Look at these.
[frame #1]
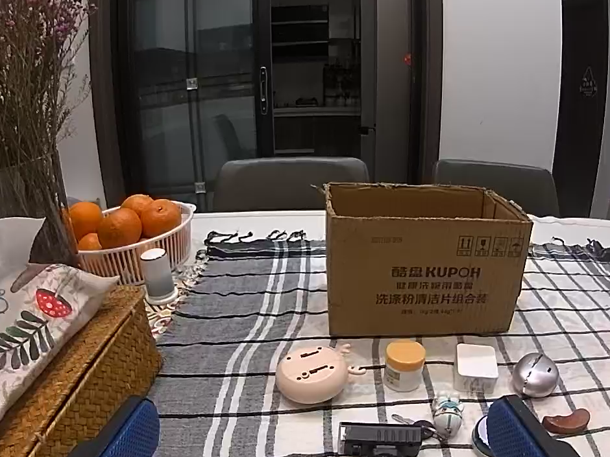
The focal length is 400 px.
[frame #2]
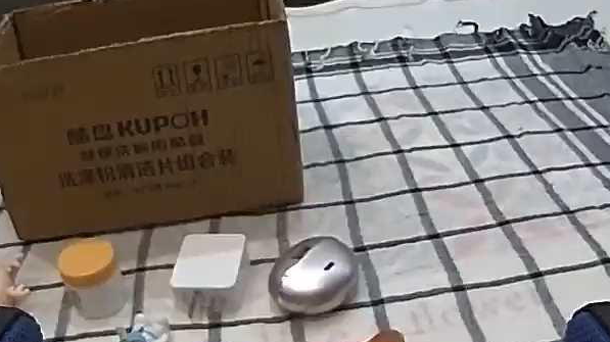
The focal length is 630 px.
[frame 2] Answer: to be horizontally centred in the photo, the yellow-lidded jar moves right.
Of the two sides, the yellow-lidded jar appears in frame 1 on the right.
